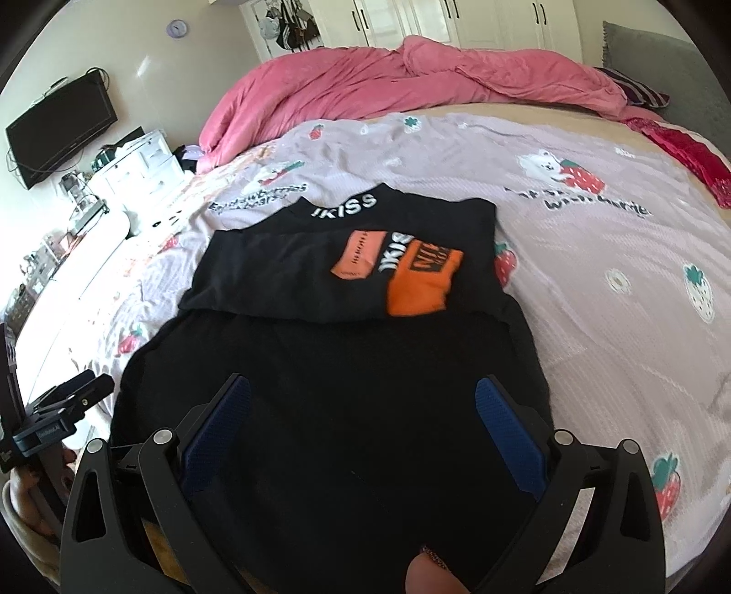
1. Is the point at 487,239 or the point at 505,322 the nearer one?
[A] the point at 487,239
[B] the point at 505,322
B
2. Is the point at 157,374 or the point at 168,181 the nearer one?
[A] the point at 157,374
[B] the point at 168,181
A
3. Is the point at 542,354 or the point at 151,421 the nearer one?
[A] the point at 542,354
[B] the point at 151,421
A
4. Compute the depth of the point at 241,112 in camera coordinates.
[A] 0.515 metres
[B] 0.345 metres
[C] 1.148 metres
[D] 0.769 metres
D
5. How much is the distance from the point at 487,239 to the point at 241,112?
[A] 0.976 metres
[B] 0.609 metres
[C] 1.564 metres
A
